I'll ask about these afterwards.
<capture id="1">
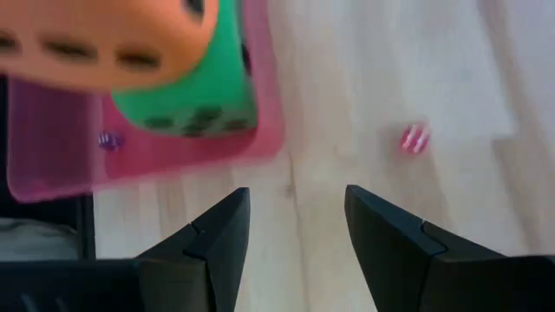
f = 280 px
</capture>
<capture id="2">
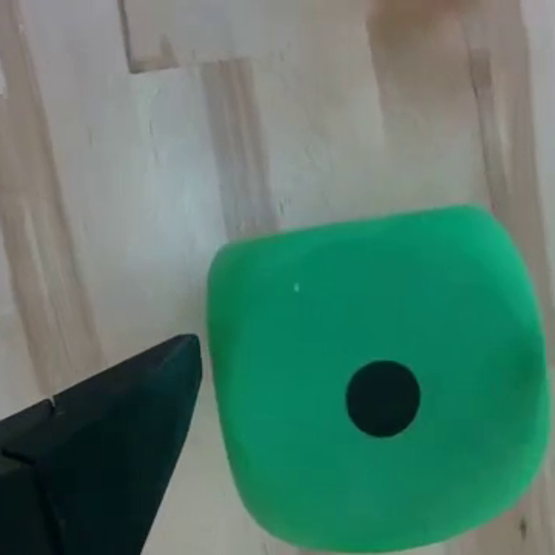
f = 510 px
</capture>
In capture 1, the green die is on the left.
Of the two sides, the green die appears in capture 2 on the right.
